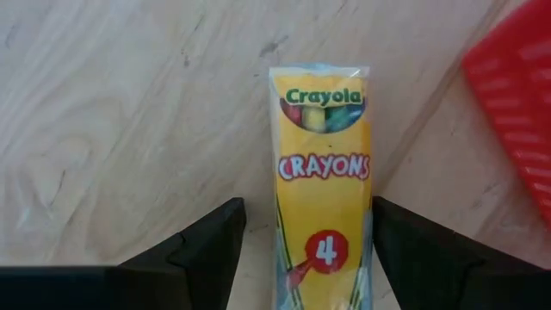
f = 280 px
- the spot at (108, 98) camera depth: 4in
- the spot at (294, 83) or the spot at (407, 165) in front: The spot at (294, 83)
- estimated depth of the spot at (399, 170): 4in
- depth of the yellow Crayola crayon pack at (323, 186): 3in
